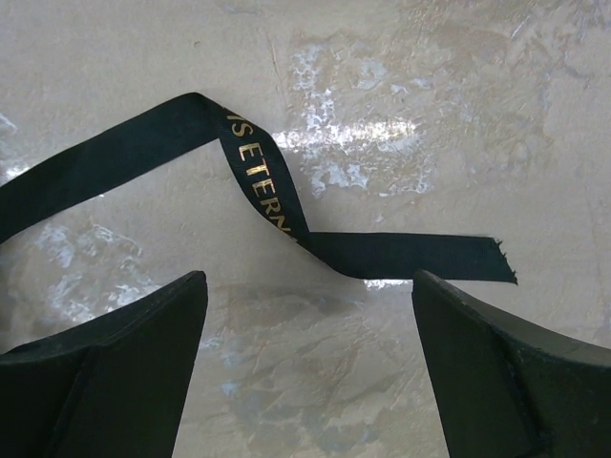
point (201, 260) depth value: 19.1 cm
more distant: point (518, 219) or point (169, 89): point (518, 219)
depth at point (541, 83): 19.9 cm
